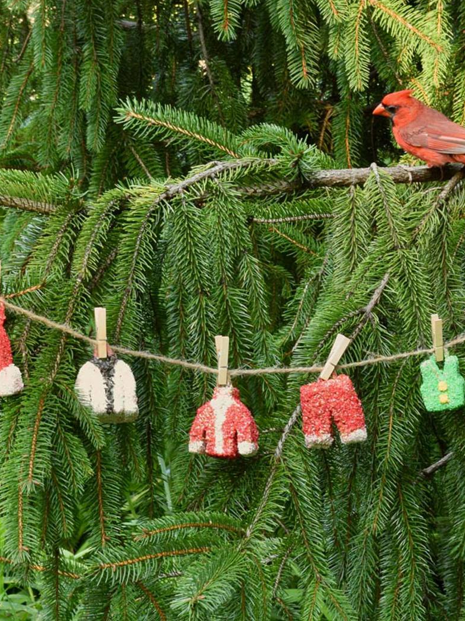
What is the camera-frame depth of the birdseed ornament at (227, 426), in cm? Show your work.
Edge pixels: (225, 385), (225, 458)
Actual size across the line of sight ~ 6.6 cm
Apparent size = 458 - 385 = 73 px
Focal length ~ 3010 px
Depth = focal length * actual size / apparent size = 3010 * 6.6 / 73 = 272.1 cm
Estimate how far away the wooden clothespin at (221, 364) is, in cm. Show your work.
Edge pixels: (222, 335), (222, 386)
Actual size across the line of sight ~ 4.7 cm
Apparent size = 386 - 335 = 51 px
Depth = focal length * actual size / apparent size = 3010 * 4.7 / 51 = 277.4 cm
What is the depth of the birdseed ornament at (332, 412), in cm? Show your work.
Edge pixels: (342, 374), (342, 443)
Actual size across the line of sight ~ 6.3 cm
Apparent size = 443 - 374 = 69 px
Depth = focal length * actual size / apparent size = 3010 * 6.3 / 69 = 274.8 cm
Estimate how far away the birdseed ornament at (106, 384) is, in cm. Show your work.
Edge pixels: (112, 354), (112, 422)
Actual size across the line of sight ~ 6.2 cm
Apparent size = 422 - 354 = 68 px
Depth = focal length * actual size / apparent size = 3010 * 6.2 / 68 = 274.4 cm
